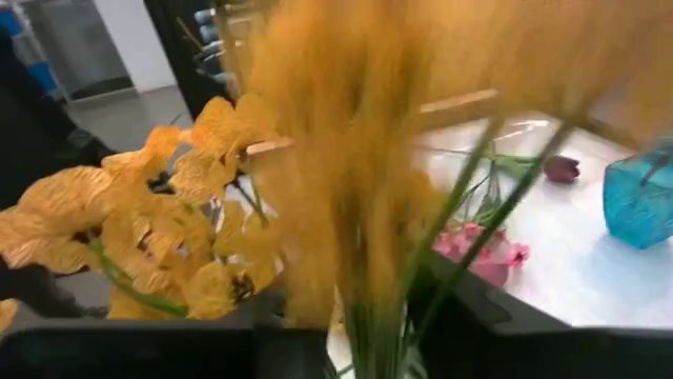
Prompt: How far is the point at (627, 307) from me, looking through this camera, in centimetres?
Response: approximately 32.7 cm

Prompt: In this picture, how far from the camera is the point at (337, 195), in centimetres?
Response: approximately 6.7 cm

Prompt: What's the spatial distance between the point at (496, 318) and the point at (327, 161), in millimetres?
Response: approximately 41 mm

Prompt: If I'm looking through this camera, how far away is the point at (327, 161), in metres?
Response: approximately 0.065 m

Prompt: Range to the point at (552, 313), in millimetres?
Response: approximately 336 mm

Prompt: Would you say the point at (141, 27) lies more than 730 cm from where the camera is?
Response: no

